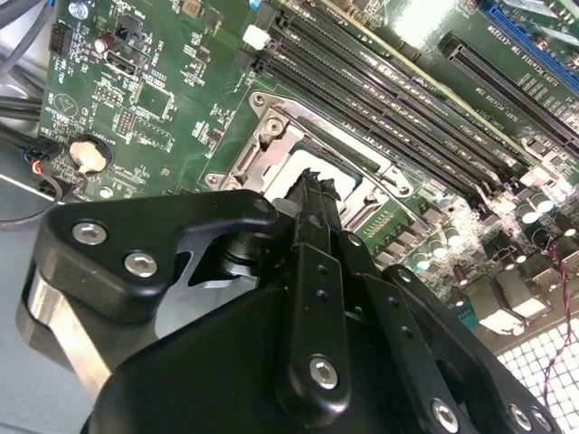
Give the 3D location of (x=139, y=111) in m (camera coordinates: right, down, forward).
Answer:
(-0.077, -0.054, 0.185)

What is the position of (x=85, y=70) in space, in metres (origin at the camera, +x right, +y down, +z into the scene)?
(-0.099, -0.071, 0.174)

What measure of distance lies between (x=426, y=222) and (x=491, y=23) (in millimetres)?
106

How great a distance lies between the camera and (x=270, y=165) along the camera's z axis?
190 millimetres

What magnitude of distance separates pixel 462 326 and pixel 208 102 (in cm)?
14.8

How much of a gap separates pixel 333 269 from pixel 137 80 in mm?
143

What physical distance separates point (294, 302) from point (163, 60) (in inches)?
5.61

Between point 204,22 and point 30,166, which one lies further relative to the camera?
point 30,166

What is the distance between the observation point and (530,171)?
0.594 feet

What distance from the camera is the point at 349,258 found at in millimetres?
113

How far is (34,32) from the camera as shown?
0.13 metres

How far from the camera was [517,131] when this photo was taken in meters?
0.17

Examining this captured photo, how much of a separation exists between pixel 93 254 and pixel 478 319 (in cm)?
23.1

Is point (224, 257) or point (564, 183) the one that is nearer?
point (224, 257)

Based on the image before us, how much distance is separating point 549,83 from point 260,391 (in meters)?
0.18

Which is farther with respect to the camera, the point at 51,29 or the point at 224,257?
the point at 51,29

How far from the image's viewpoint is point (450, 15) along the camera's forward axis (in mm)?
147

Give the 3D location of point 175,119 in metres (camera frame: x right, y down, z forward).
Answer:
(-0.059, -0.050, 0.186)

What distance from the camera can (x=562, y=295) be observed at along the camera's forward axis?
212mm

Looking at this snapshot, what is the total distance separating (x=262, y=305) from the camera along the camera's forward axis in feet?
0.27

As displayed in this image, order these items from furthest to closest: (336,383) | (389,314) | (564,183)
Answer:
(564,183), (389,314), (336,383)

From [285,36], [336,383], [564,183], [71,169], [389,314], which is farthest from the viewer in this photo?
[71,169]

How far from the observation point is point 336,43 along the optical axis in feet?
0.51
